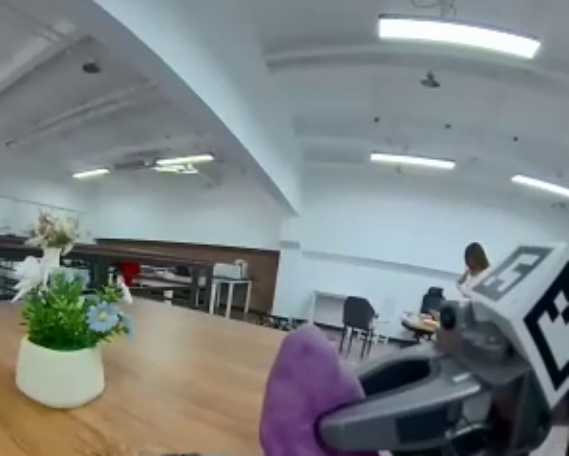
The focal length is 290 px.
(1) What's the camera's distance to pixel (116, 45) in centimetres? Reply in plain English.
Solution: Estimated at 139.8 centimetres.
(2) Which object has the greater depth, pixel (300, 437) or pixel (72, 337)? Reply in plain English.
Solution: It's pixel (72, 337).
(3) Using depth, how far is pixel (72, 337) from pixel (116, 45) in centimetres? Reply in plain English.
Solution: Roughly 175.5 centimetres.
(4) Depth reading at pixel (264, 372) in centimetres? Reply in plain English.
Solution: 55.5 centimetres from the camera.
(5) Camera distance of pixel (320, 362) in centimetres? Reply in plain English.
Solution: About 18.7 centimetres.
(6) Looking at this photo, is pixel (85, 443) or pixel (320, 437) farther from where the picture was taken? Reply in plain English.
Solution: That's pixel (85, 443).
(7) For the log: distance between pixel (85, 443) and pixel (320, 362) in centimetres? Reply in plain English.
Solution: Roughly 25.1 centimetres in a straight line.
